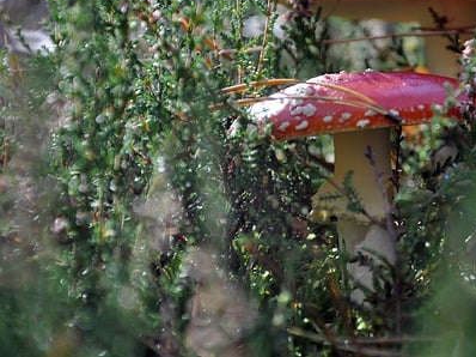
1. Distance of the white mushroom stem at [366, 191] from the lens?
about 20.9 inches
